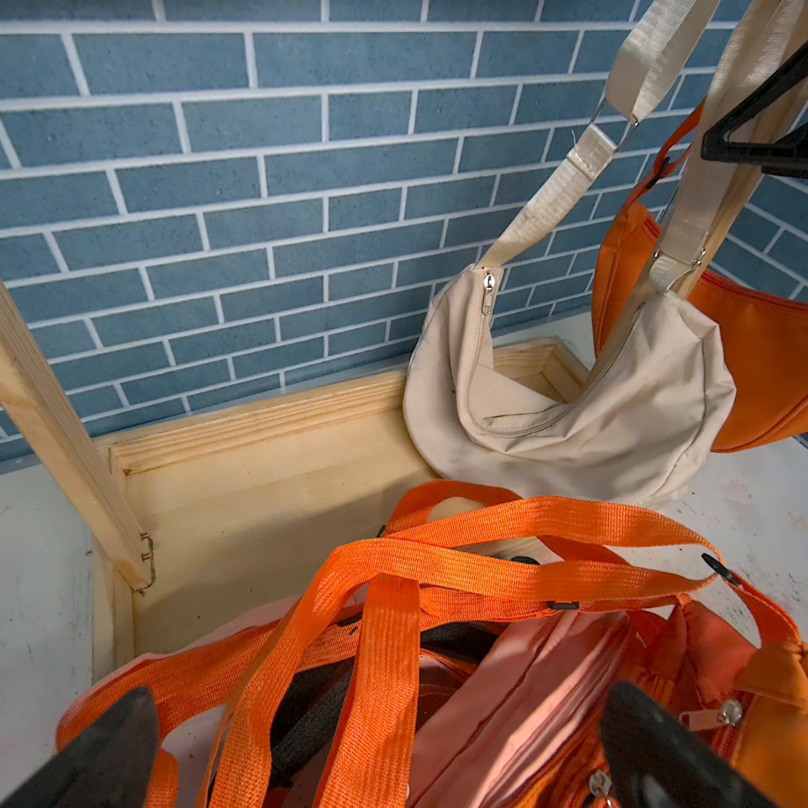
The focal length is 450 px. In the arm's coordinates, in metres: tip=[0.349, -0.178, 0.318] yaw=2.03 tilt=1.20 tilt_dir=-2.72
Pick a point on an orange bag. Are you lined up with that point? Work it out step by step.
Orange bag: pixel (795, 742)
Spot straight below the gripper: (346, 785)
Offset right in the picture ≈ 0.179 m
Offset up in the picture ≈ 0.011 m
Picture right, in the arm's axes = (cos(yaw), sin(yaw)) = (cos(2.03), sin(2.03)) = (-0.443, 0.896)
Picture up, in the arm's axes = (-sin(yaw), cos(yaw)) = (-0.896, -0.443)
Move = offset right × picture right + offset up × picture up = 0.179 × (-0.443, 0.896) + 0.011 × (-0.896, -0.443) = (-0.089, 0.156) m
Goal = tip + move = (0.349, -0.178) + (-0.089, 0.156) = (0.260, -0.022) m
Length of the move = √((-0.089)² + 0.156²) = 0.180 m
Lined up (within 0.02 m)? 0.180 ≥ 0.02, so no
